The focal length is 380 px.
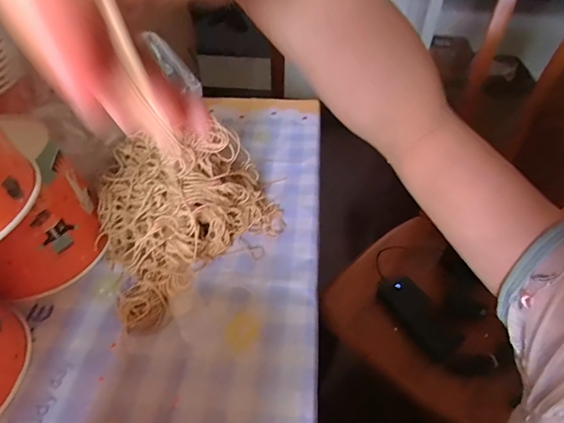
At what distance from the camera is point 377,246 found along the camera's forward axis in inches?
30.13

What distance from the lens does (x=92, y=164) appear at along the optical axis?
18.15 inches

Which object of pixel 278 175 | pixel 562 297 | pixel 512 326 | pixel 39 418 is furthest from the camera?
pixel 278 175

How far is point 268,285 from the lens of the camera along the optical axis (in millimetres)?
400

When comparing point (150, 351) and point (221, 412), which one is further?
point (150, 351)

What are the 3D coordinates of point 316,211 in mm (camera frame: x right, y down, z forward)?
(43, 0, 485)

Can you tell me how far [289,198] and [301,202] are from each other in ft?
0.059

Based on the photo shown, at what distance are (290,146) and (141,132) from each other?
0.224 metres

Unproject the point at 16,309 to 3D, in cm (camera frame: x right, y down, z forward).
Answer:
(-27.1, 10.0, 38.4)

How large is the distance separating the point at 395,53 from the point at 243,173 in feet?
1.016

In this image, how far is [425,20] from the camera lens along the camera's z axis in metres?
1.290

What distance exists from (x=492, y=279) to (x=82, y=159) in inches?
17.19

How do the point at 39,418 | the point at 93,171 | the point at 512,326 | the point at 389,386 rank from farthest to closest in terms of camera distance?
the point at 389,386, the point at 93,171, the point at 39,418, the point at 512,326

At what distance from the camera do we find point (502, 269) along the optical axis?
0.671 ft

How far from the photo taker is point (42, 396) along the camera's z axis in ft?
1.076

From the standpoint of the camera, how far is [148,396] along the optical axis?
32.7cm

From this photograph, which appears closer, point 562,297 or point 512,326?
point 562,297

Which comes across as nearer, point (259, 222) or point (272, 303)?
point (272, 303)

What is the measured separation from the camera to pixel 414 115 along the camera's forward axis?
0.222 meters

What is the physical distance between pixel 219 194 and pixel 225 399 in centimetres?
20.9

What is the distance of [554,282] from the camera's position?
0.172m

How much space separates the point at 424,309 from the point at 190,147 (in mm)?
509

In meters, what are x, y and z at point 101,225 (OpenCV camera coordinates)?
(-0.203, 0.015, 0.427)
